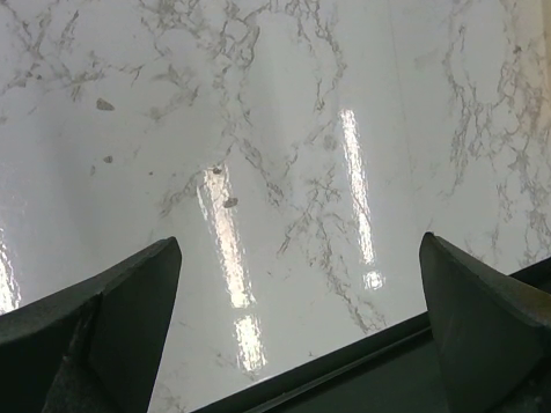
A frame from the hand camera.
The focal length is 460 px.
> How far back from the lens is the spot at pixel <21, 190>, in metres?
0.272 metres
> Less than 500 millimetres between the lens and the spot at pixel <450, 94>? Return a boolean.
True
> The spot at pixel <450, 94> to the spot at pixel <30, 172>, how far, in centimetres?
34.5 centimetres
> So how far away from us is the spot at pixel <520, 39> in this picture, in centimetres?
44.3 centimetres
